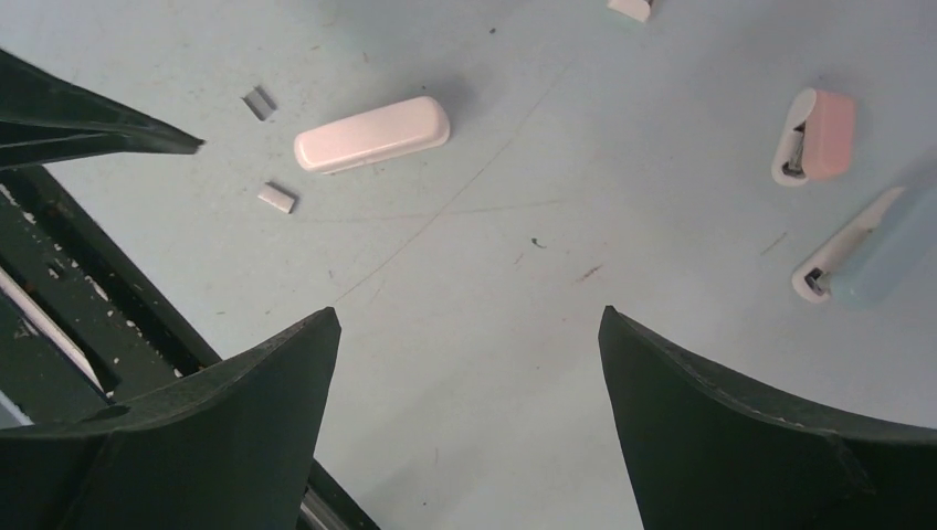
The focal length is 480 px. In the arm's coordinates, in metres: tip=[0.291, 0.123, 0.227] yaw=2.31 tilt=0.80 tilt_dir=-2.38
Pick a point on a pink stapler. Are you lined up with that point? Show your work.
Pink stapler: at (814, 148)
Where the gripper would land if lowered vertically: (476, 260)
Offset right in the image ≈ 0.226 m
Offset up in the image ≈ 0.079 m
Image right, in the arm's axes = (cos(yaw), sin(yaw)) = (cos(2.31), sin(2.31)) = (-0.674, 0.739)
Image up, in the arm's axes = (-sin(yaw), cos(yaw)) = (-0.739, -0.674)
Move = offset right × image right + offset up × image up = 0.226 × (-0.674, 0.739) + 0.079 × (-0.739, -0.674) = (-0.211, 0.114) m
New position = tip + move = (0.291, 0.123) + (-0.211, 0.114) = (0.080, 0.237) m
Distance to move = √((-0.211)² + 0.114²) = 0.240 m
Lined up (within 0.02 m)? 0.240 ≥ 0.02, so no
